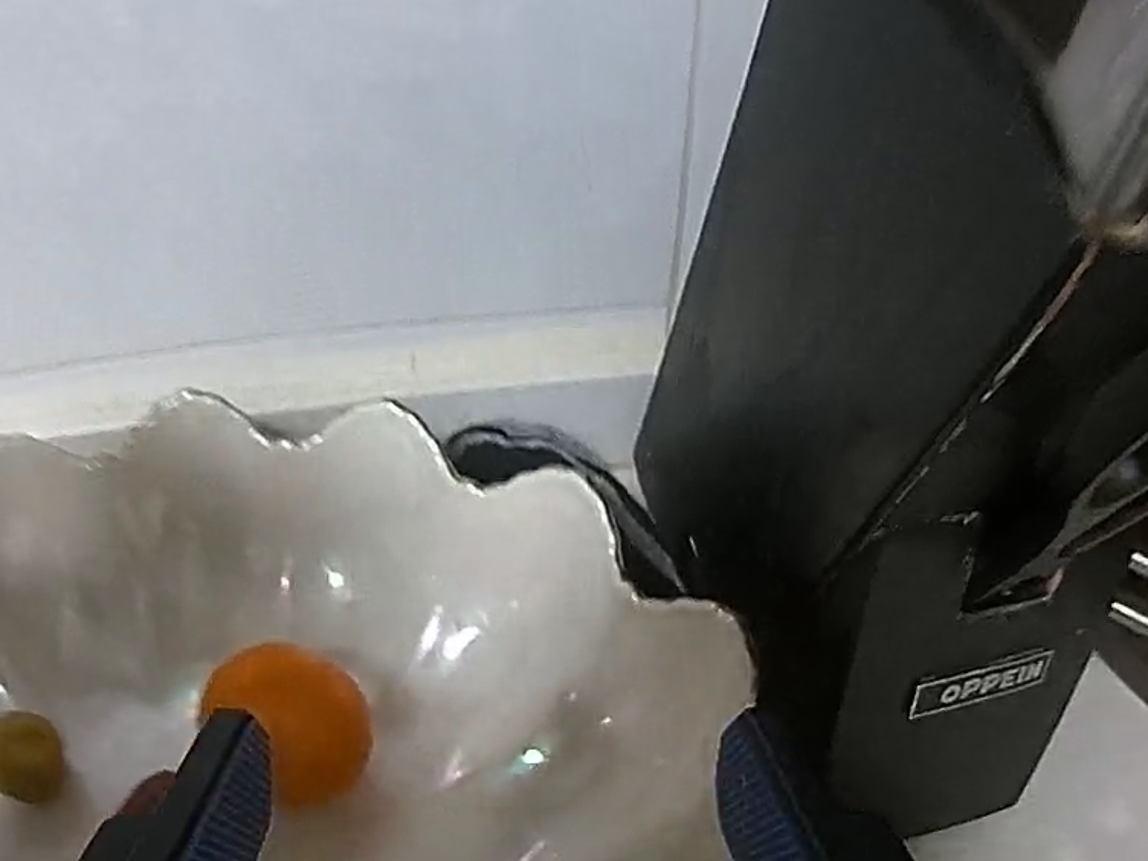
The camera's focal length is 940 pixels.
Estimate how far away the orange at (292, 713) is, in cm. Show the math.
True span ≈ 4.5 cm
Edges: (236, 652), (354, 782)
Span in pixels = √((354 − 236)² + (782 − 652)²) = 176 px
Distance from the camera = focal length × true span / span in pixels = 940 × 4.5 / 176 = 24.0 cm
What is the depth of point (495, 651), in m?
0.256
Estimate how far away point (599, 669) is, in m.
0.237
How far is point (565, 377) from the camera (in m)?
0.339
